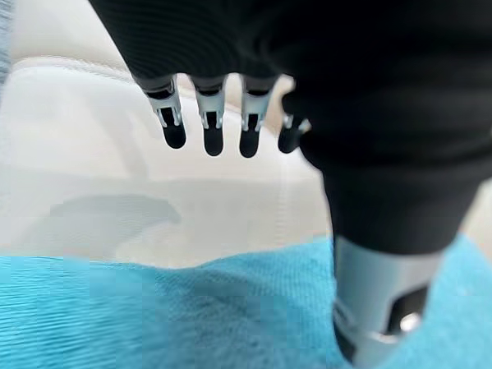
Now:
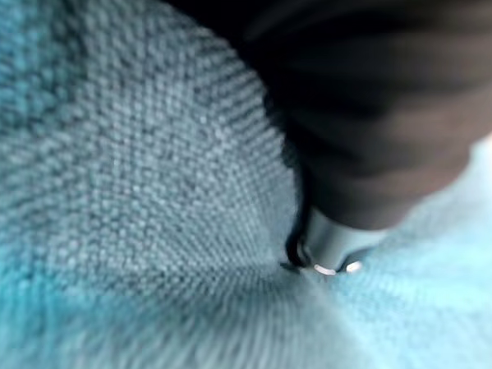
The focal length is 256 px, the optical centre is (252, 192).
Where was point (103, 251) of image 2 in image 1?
out of view
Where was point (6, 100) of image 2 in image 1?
out of view
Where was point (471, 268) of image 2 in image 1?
out of view
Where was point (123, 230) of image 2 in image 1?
out of view
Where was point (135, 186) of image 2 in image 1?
out of view
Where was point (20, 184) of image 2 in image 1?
out of view
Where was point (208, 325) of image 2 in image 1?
out of view
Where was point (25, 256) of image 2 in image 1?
out of view
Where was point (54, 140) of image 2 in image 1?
out of view
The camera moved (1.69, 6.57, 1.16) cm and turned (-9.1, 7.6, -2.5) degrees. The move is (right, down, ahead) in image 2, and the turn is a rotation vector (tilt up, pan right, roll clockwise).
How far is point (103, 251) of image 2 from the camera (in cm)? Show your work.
Match in image 1: out of view, so can't triangulate
Depth by eye ~ 7.5 cm
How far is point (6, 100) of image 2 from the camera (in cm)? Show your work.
Match in image 1: out of view, so can't triangulate
Depth by eye ~ 5.8 cm
